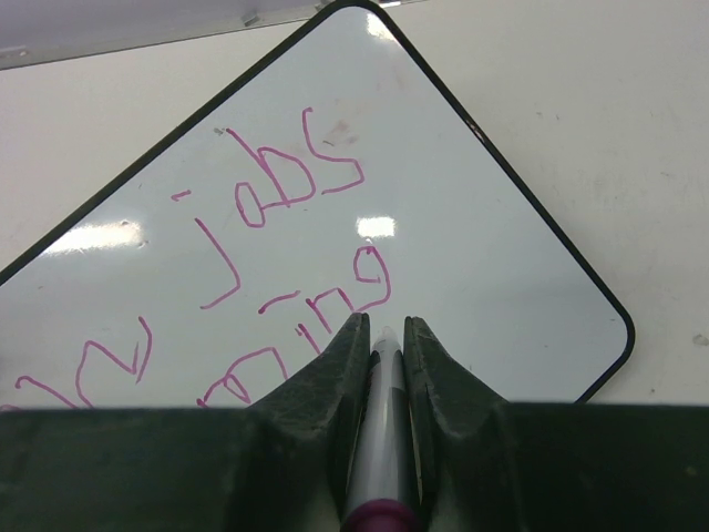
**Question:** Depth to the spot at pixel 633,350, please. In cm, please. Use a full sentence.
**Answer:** Judging by eye, the spot at pixel 633,350 is 33.6 cm from the camera.

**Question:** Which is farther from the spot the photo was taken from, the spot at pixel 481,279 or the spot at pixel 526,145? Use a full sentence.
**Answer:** Seen from the camera, of the spot at pixel 481,279 and the spot at pixel 526,145 the further one is the spot at pixel 526,145.

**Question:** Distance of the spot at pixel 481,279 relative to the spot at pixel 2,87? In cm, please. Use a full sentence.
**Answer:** The spot at pixel 2,87 and the spot at pixel 481,279 sit about 68.7 cm from each other.

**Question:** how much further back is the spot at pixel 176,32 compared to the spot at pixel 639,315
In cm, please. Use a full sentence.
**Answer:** Compared with the spot at pixel 639,315, the spot at pixel 176,32 is farther from the lens by 28.1 cm.

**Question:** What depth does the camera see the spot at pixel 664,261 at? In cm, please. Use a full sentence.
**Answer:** From the viewpoint of this photo, the spot at pixel 664,261 is 35.3 cm away.

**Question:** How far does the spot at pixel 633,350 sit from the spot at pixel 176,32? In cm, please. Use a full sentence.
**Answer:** The spot at pixel 633,350 lies at a distance from the spot at pixel 176,32 of about 62.9 cm.

